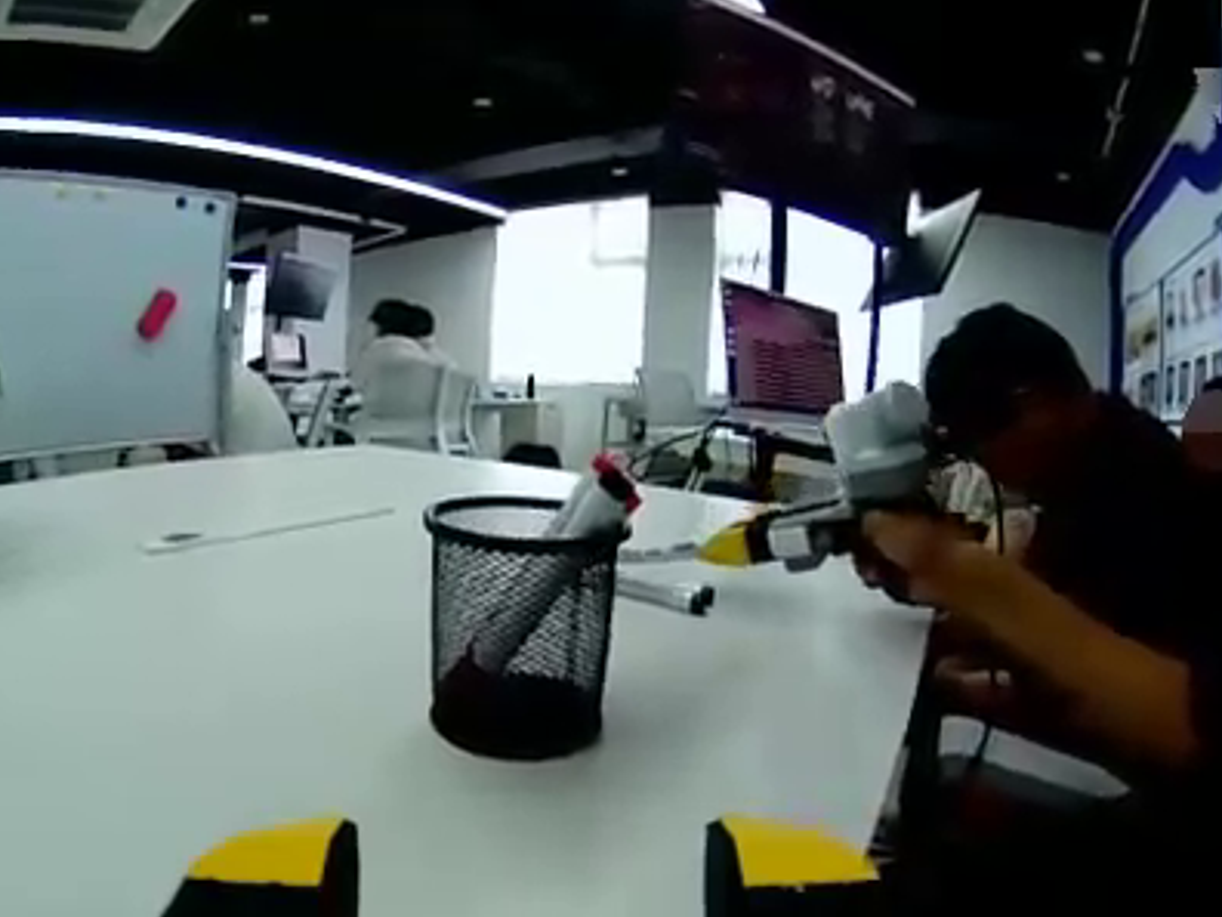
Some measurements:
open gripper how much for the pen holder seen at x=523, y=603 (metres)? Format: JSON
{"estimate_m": 0.07}
